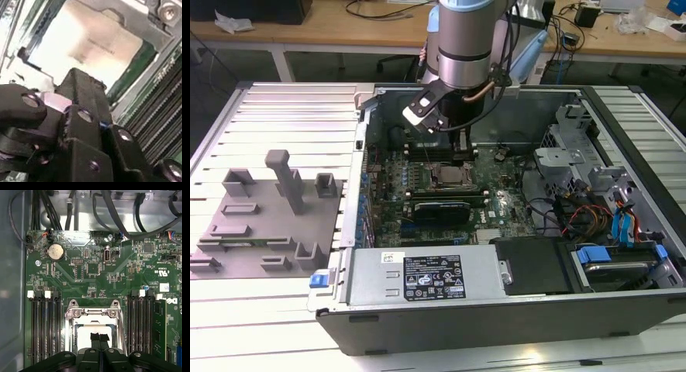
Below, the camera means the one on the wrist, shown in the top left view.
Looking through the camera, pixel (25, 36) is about 0.182 m away.
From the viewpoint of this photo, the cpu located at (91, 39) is 0.179 m away.
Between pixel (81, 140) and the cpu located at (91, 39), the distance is 0.082 m.
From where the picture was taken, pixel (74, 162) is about 0.089 m away.
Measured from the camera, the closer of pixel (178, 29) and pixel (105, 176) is pixel (105, 176).
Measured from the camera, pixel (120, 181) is 0.106 m away.
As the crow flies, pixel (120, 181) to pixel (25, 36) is 0.102 m.
